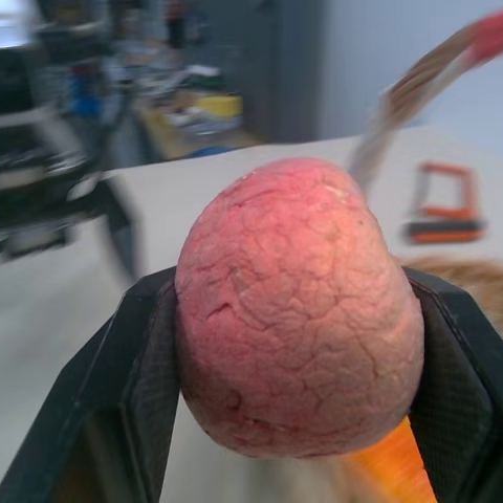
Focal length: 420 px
Question: How broad is the peach seen at x=297, y=304?
Answer: 4.3 cm

Question: Estimate depth: the peach seen at x=297, y=304.
Answer: 6.5 cm

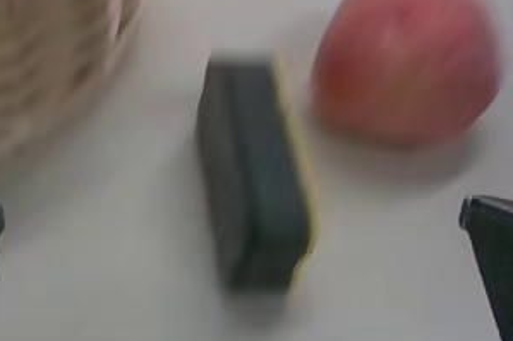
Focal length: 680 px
Question: Estimate depth: the block seen at x=253, y=173.
Answer: 18.7 cm

